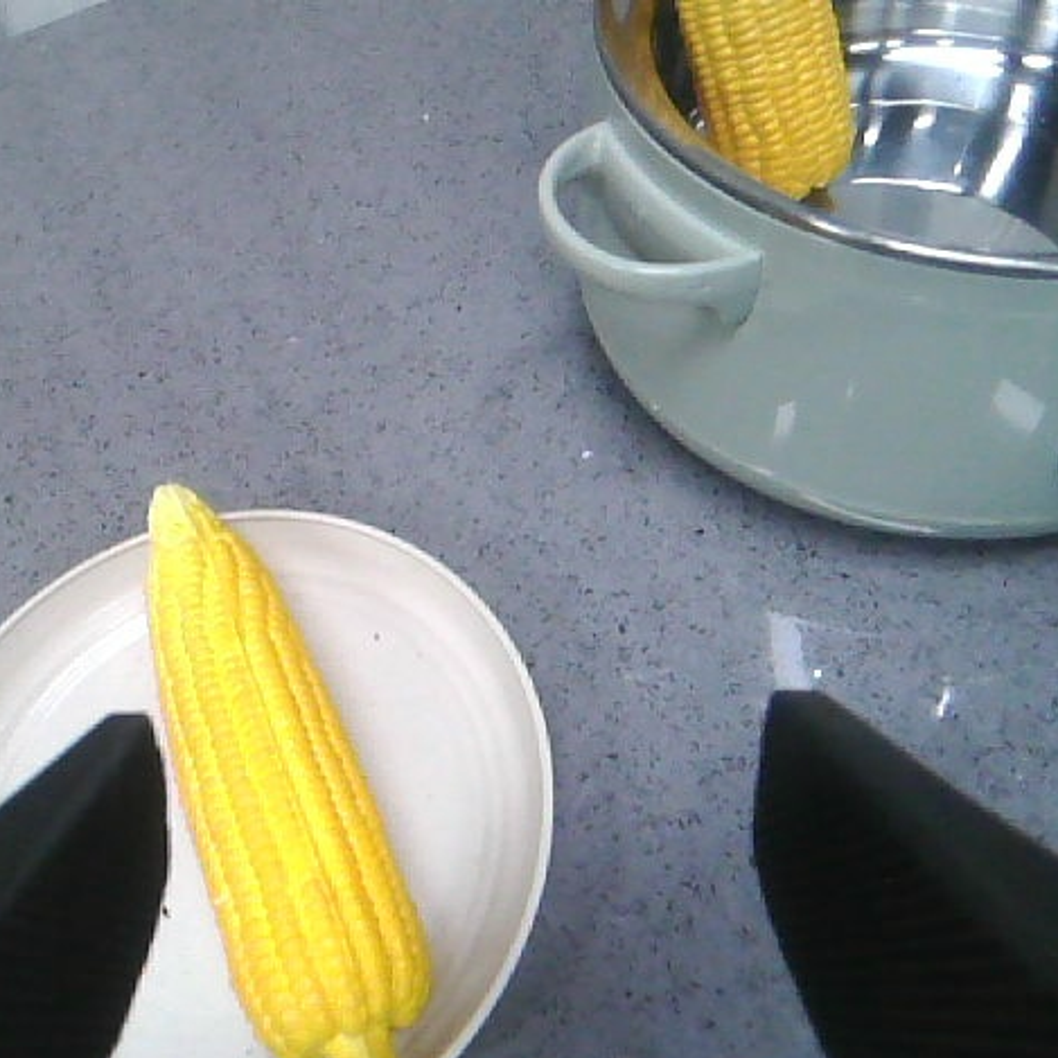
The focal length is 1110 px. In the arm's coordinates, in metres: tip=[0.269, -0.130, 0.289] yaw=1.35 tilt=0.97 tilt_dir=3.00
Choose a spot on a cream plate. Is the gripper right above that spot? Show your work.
Cream plate: pixel (427, 675)
Going straight down, the gripper lands at: (535, 1052)
Gap right in the picture ~ -0.030 m
Gap up in the picture ~ 0.108 m
Picture right, in the arm's axes = (cos(yaw), sin(yaw)) = (cos(1.35), sin(1.35)) = (0.219, 0.976)
Picture up, in the arm's axes = (-sin(yaw), cos(yaw)) = (-0.976, 0.219)
Move = gap right * picture right + gap up * picture up = -0.030 * (0.219, 0.976) + 0.108 * (-0.976, 0.219) = (-0.112, -0.006) m
Target = tip + move = (0.269, -0.130) + (-0.112, -0.006) = (0.157, -0.136) m
Distance to move = sqrt((-0.112)**2 + (-0.006)**2) = 0.112 m
Lined up (within 0.02 m)? 0.112 >= 0.02, so no
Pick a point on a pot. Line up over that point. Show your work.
Pot: pixel (948, 344)
Going straight down, the gripper lands at: (535, 1052)
Gap right in the picture ~ 0.116 m
Gap up in the picture ~ 0.151 m
Picture right, in the arm's axes = (cos(yaw), sin(yaw)) = (cos(1.35), sin(1.35)) = (0.219, 0.976)
Picture up, in the arm's axes = (-sin(yaw), cos(yaw)) = (-0.976, 0.219)
Move = gap right * picture right + gap up * picture up = 0.116 * (0.219, 0.976) + 0.151 * (-0.976, 0.219) = (-0.122, 0.146) m
Target = tip + move = (0.269, -0.130) + (-0.122, 0.146) = (0.147, 0.016) m
Distance to move = sqrt((-0.122)**2 + 0.146**2) = 0.190 m
Lined up already (within 0.02 m)? 0.190 >= 0.02, so no
